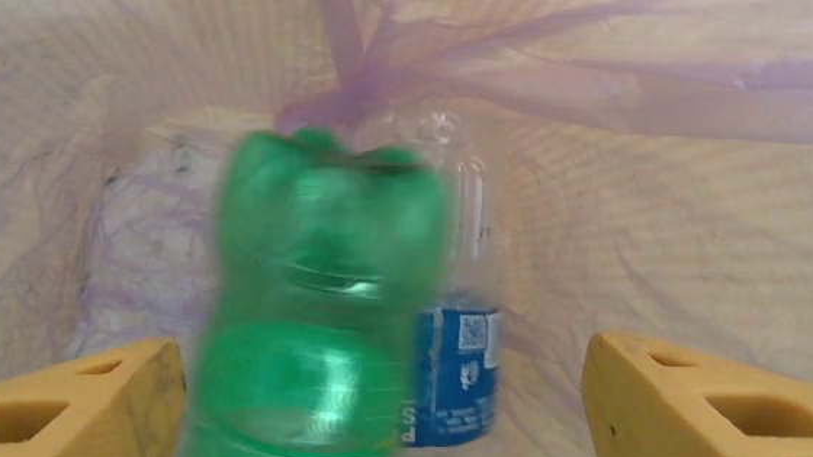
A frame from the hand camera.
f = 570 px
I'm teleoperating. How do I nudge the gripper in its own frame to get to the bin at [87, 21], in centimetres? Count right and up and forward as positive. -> (-9, 4, 9)
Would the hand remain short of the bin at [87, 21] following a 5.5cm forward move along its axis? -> yes
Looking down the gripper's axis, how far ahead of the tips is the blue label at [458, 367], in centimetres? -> 7
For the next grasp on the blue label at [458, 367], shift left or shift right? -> right
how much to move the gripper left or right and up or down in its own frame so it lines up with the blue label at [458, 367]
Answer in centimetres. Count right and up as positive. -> (3, -7)
